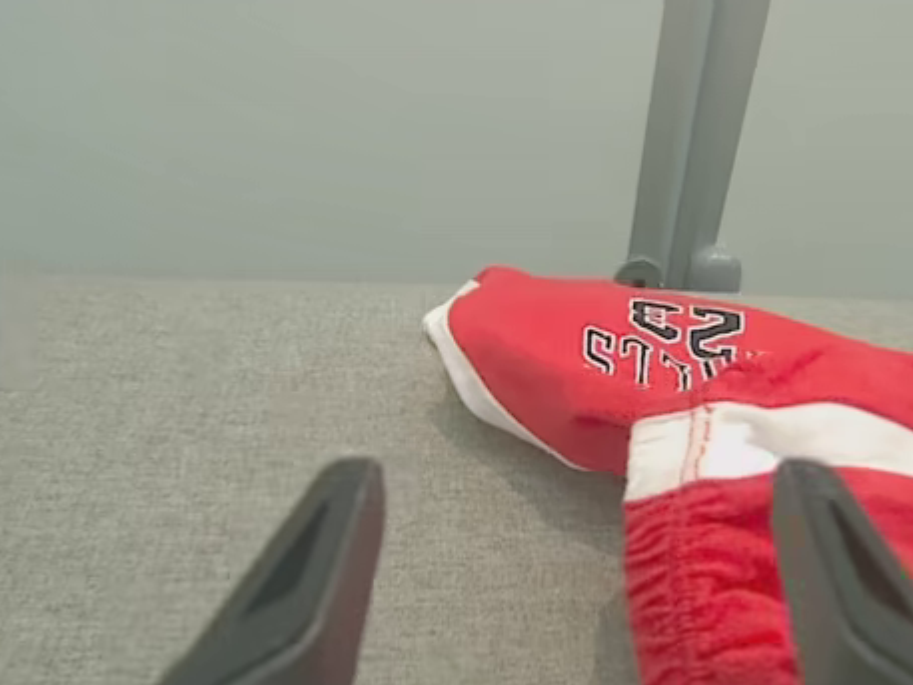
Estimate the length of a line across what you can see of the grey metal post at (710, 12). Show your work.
Physical size ~ 6.5 cm
Edges: (663, 5), (766, 22)
Size in pixels = sqrt((766 - 663)**2 + (22 - 5)**2) = 104 px
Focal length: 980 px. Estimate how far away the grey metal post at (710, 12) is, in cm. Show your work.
Distance = focal length * physical size / size in pixels = 980 * 6.5 / 104 = 61.2 cm
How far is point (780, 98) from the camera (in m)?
0.615
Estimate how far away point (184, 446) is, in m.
0.259
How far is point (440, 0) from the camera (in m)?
0.547
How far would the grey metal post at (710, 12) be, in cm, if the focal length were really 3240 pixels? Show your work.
Distance = focal length * physical size / size in pixels = 3240 * 6.5 / 104 = 202.5 cm
